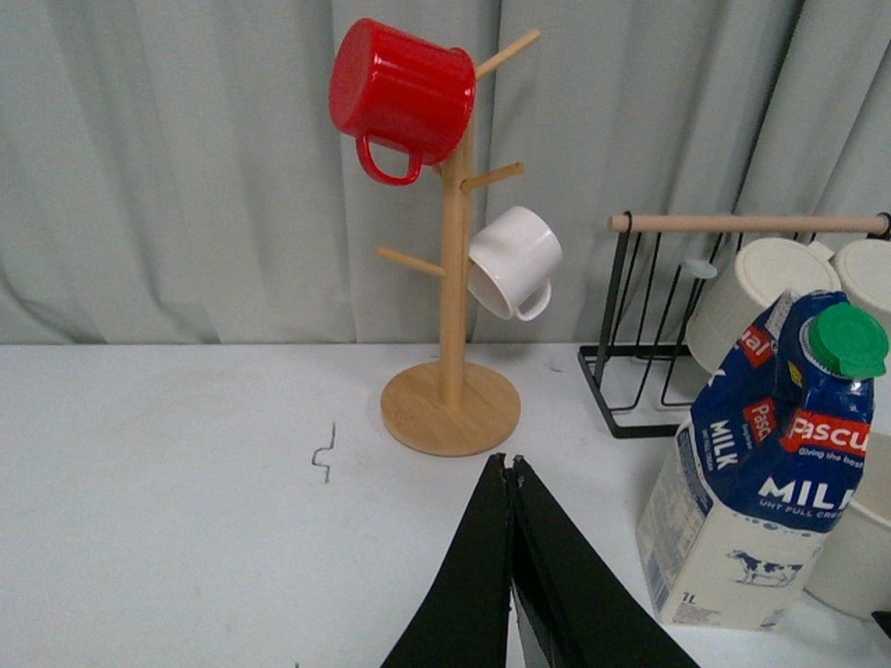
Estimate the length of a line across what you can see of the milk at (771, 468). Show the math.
Actual size ≈ 9.5 cm
Endpoints: (686, 420), (844, 509)
Size in the image = √((844 − 686)² + (509 − 420)²) = 181 px
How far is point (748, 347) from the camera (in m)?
0.312
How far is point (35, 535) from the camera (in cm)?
38.5
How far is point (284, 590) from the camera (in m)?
0.351
